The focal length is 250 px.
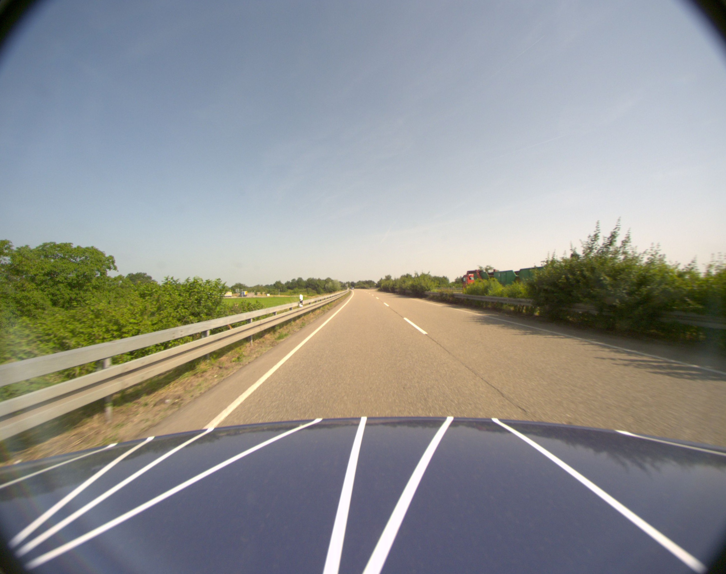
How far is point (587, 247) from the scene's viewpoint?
28.9 ft

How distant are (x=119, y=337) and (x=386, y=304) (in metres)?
18.2

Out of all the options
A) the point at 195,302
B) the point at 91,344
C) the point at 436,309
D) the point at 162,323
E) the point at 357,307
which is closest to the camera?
the point at 91,344

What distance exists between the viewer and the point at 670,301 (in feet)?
19.5

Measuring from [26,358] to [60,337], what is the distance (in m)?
1.35

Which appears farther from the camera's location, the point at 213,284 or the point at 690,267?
the point at 213,284

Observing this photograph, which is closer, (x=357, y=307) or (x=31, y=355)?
(x=31, y=355)

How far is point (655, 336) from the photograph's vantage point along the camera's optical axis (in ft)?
21.8

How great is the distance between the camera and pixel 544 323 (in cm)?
1025

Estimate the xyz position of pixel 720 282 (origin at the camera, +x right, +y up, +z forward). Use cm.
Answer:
(716, 15, 513)

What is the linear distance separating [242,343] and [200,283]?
6.69 m

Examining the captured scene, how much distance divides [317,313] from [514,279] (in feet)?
64.9

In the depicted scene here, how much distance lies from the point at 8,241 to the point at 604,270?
50.4m

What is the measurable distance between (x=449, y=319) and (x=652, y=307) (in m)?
6.48

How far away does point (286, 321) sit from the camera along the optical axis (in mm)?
9425

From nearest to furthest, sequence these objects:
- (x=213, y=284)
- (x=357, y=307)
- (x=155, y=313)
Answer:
1. (x=155, y=313)
2. (x=213, y=284)
3. (x=357, y=307)

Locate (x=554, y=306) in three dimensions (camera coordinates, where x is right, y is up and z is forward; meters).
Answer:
(6.79, -0.59, 9.09)

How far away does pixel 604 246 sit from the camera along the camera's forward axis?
8117mm

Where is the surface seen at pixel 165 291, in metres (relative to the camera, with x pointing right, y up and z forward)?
(-7.97, -0.05, 10.22)

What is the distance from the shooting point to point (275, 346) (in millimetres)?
7586

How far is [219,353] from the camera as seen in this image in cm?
503

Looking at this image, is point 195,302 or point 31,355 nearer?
point 31,355

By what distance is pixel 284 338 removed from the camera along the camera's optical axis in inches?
339
